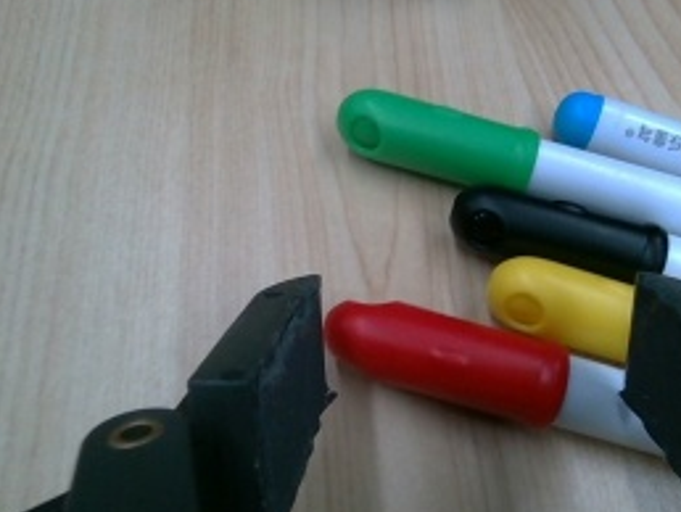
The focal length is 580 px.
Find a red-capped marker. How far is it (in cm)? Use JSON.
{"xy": [497, 373], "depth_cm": 10.9}
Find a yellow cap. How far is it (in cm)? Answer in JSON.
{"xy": [560, 304], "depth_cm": 11.6}
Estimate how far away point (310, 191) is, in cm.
13.7
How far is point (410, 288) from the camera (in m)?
0.129
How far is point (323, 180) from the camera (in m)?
0.139
